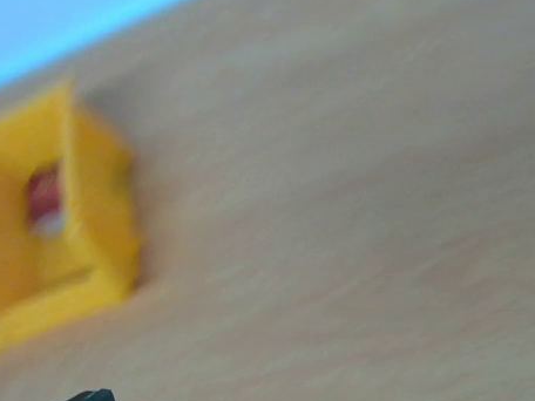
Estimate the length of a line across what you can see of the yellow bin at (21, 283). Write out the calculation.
Actual size: about 19.4 cm
Opposite edges: (46, 92), (46, 330)
Apparent size = 330 - 92 = 238 px
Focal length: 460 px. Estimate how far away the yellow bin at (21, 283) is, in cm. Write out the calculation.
Depth = focal length * actual size / apparent size = 460 * 19.4 / 238 = 37.5 cm
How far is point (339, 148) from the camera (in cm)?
36.0
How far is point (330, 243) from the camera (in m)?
0.337
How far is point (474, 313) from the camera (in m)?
0.290
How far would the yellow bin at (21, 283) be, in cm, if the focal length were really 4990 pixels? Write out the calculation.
Depth = focal length * actual size / apparent size = 4990 * 19.4 / 238 = 406.7 cm
